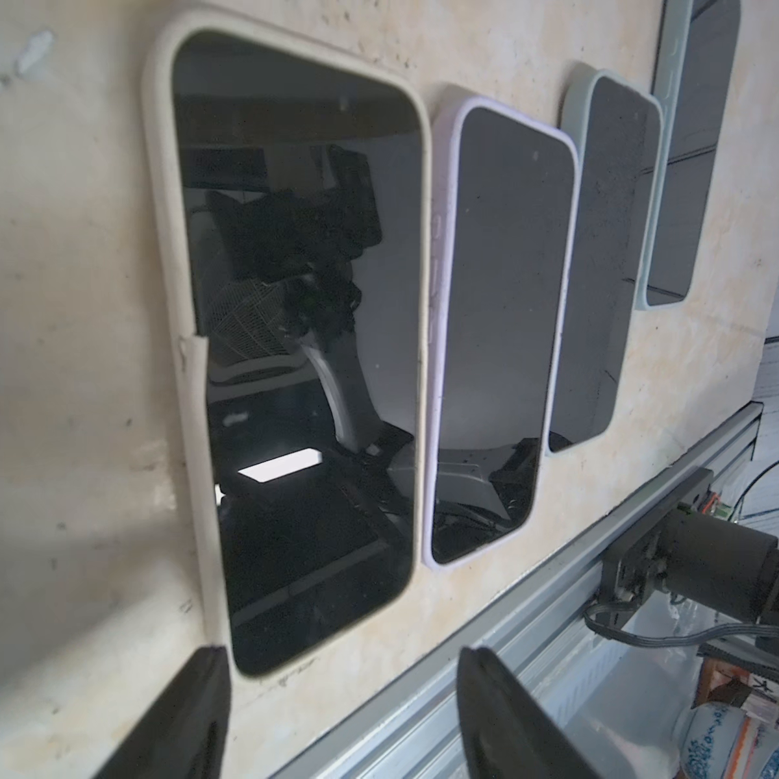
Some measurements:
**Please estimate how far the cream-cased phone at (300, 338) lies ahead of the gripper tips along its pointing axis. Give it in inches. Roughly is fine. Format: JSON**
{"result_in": 2}

